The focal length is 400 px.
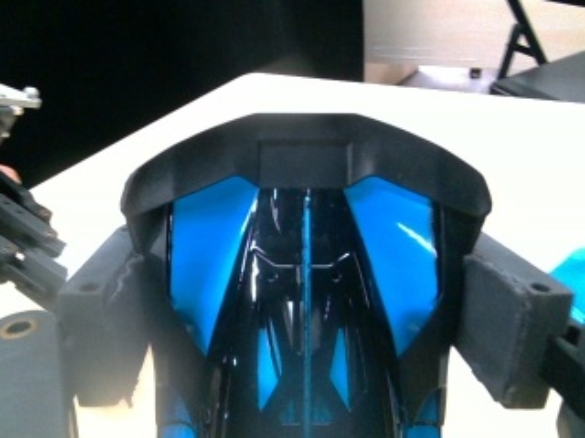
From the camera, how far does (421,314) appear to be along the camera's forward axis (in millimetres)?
76

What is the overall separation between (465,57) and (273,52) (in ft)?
2.586

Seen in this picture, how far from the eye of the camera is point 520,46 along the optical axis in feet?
3.320

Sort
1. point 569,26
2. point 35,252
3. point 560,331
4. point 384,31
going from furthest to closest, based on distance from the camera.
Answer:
point 384,31, point 569,26, point 35,252, point 560,331

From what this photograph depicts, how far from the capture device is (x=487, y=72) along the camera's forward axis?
189.0 centimetres

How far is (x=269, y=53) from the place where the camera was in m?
1.153

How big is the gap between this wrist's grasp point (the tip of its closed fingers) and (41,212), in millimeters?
183

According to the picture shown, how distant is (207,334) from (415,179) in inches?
1.86

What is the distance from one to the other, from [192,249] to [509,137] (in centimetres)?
36.3

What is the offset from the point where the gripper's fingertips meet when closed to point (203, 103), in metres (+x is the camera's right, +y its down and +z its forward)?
(-0.137, -0.187, 0.494)

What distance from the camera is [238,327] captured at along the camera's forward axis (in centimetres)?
7.4

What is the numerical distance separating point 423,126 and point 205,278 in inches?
14.94

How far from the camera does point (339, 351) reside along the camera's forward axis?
75mm

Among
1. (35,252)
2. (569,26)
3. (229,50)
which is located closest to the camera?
(35,252)

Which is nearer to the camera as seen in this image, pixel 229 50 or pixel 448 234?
pixel 448 234

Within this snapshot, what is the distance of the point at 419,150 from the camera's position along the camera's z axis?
0.071 m

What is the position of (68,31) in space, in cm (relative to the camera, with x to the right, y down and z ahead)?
(-46.3, -38.9, 77.9)

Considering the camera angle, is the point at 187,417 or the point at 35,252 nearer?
the point at 187,417

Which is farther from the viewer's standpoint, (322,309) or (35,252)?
(35,252)

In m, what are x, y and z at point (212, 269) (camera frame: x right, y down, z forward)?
(-0.015, 0.009, 0.073)

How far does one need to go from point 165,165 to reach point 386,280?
0.045 metres

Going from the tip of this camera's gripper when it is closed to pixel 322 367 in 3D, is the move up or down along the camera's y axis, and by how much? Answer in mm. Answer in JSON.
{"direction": "down", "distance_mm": 21}

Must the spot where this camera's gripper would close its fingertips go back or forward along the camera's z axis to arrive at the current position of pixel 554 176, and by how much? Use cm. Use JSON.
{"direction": "forward", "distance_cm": 19.7}

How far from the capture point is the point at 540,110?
38.7cm

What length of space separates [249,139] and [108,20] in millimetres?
951

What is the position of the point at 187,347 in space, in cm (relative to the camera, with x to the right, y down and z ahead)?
(-2.0, 2.4, 7.3)

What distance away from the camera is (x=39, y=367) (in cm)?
5.1
